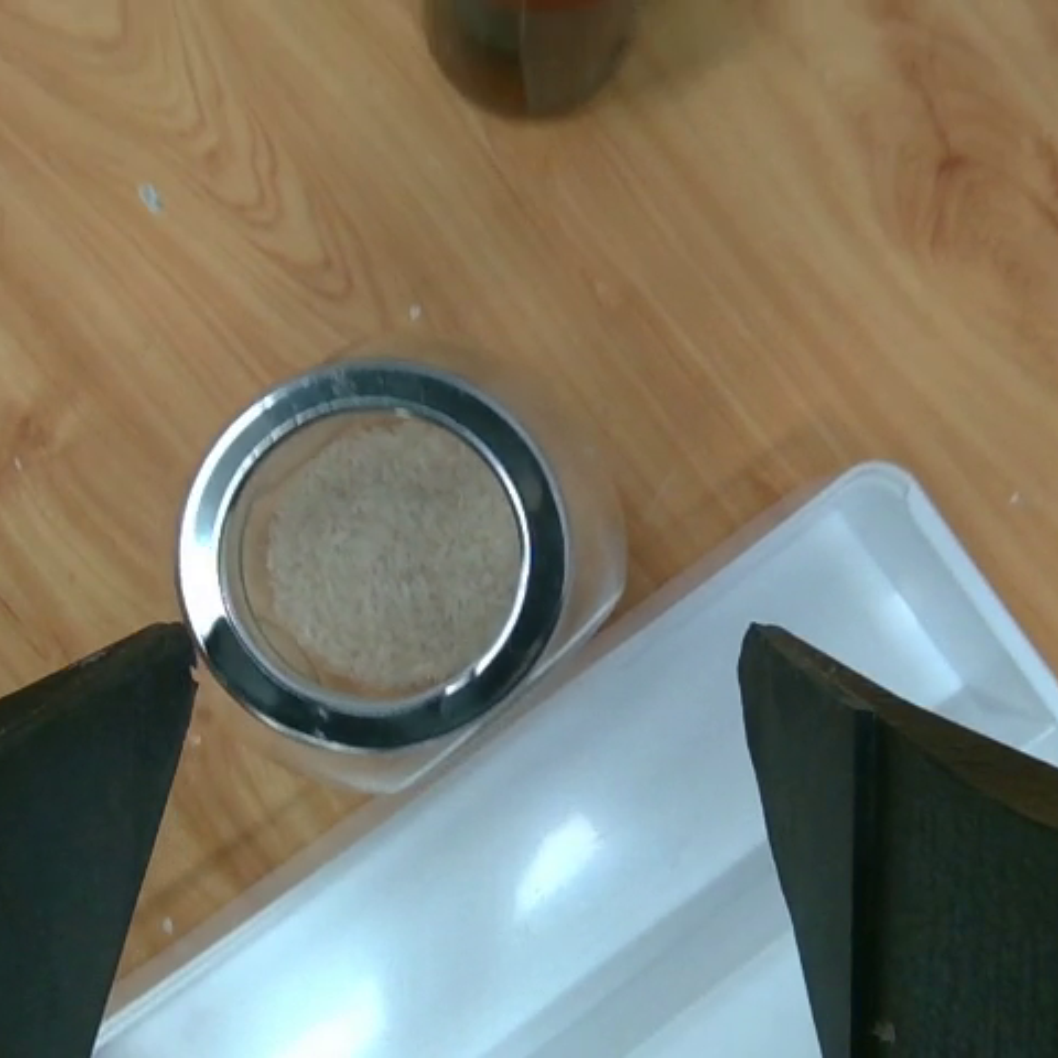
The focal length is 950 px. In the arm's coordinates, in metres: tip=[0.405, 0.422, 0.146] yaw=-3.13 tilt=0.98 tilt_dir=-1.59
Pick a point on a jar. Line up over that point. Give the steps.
Jar: at (525, 54)
Spot straight below the gripper: (462, 647)
Gap right in the picture ≈ 0.016 m
Gap up in the picture ≈ 0.147 m
Picture right, in the arm's axes = (cos(yaw), sin(yaw)) = (cos(-3.13), sin(-3.13)) = (-1.000, -0.012)
Picture up, in the arm's axes = (-sin(yaw), cos(yaw)) = (0.012, -1.000)
Move = gap right × picture right + gap up × picture up = 0.016 × (-1.000, -0.012) + 0.147 × (0.012, -1.000) = (-0.014, -0.147) m
Goal = tip + move = (0.405, 0.422) + (-0.014, -0.147) = (0.391, 0.275) m
Length of the move = √((-0.014)² + (-0.147)²) = 0.148 m
Lined up to begin with (within 0.02 m)? 0.148 ≥ 0.02, so no
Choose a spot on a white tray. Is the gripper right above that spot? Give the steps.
White tray: at (538, 913)
Spot straight below the gripper: (462, 647)
Gap right in the picture ≈ 0.022 m
Gap up in the picture ≈ -0.074 m
Picture right, in the arm's axes = (cos(yaw), sin(yaw)) = (cos(-3.13), sin(-3.13)) = (-1.000, -0.012)
Picture up, in the arm's axes = (-sin(yaw), cos(yaw)) = (0.012, -1.000)
Move = gap right × picture right + gap up × picture up = 0.022 × (-1.000, -0.012) + (-0.074) × (0.012, -1.000) = (-0.023, 0.074) m
Goal = tip + move = (0.405, 0.422) + (-0.023, 0.074) = (0.382, 0.496) m
Length of the move = √((-0.023)² + 0.074²) = 0.077 m
Lined up (within 0.02 m)? 0.077 ≥ 0.02, so no
